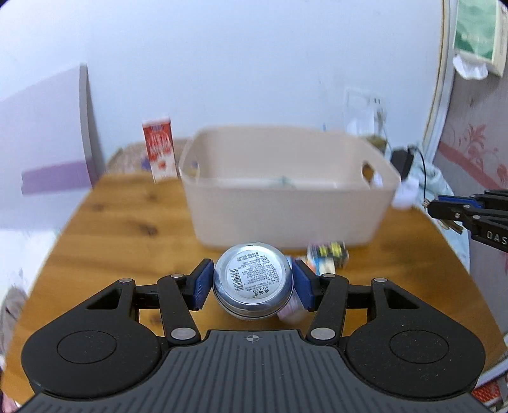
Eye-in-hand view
**Measure the round metal tin @ (253, 277) to the beige plastic bin @ (276, 198), straight line. [m]**
0.141 m.

**The round metal tin — how wide is it in reality in m?**
0.045 m.

**what depth is the beige plastic bin at
[m]**
0.256 m.

**What depth does the camera see the round metal tin at in m?**
0.127 m.

